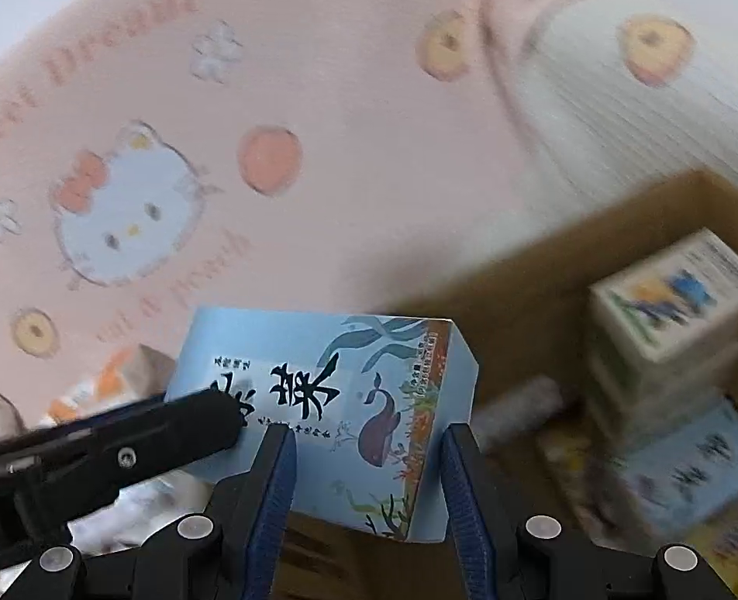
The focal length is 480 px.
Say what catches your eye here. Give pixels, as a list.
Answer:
- brown cardboard carton (709, 191)

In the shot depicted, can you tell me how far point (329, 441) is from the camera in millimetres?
118

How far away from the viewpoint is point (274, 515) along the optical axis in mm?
84

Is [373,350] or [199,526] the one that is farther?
[373,350]

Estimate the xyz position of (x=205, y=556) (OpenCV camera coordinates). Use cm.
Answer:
(-2.6, 4.1, 6.5)

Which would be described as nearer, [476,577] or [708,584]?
[708,584]

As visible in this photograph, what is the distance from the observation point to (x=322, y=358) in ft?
0.430

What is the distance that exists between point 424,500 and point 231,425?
0.065 metres

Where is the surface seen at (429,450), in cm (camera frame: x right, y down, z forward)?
(1.4, 3.5, 10.7)

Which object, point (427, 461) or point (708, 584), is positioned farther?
point (427, 461)

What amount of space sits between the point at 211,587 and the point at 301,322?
0.089 m

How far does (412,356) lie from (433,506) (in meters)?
0.038

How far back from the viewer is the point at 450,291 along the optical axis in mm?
242

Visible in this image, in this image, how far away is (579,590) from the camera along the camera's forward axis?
0.179 feet

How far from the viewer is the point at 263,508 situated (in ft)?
0.264

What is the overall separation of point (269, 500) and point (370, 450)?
3.4 centimetres

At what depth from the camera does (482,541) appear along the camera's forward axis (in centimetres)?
7.1

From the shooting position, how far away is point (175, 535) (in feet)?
0.221
